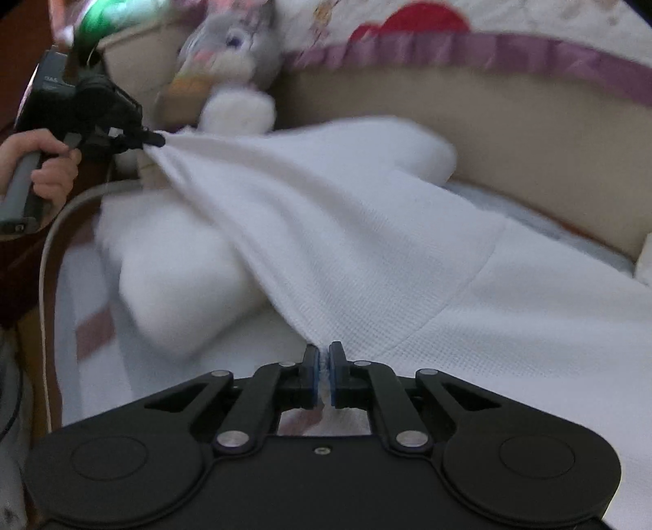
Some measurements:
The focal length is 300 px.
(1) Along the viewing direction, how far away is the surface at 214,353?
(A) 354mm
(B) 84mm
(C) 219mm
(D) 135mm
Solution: (C) 219mm
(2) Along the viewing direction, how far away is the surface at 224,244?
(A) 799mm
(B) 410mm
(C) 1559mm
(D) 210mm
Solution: (D) 210mm
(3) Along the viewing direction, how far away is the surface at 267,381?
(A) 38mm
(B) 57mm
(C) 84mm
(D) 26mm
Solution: (C) 84mm
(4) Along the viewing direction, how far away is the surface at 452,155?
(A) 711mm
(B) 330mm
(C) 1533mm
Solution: (B) 330mm
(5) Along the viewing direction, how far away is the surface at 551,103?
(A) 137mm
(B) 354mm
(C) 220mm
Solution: (C) 220mm
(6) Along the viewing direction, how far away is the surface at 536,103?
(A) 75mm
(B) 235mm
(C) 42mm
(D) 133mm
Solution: (B) 235mm
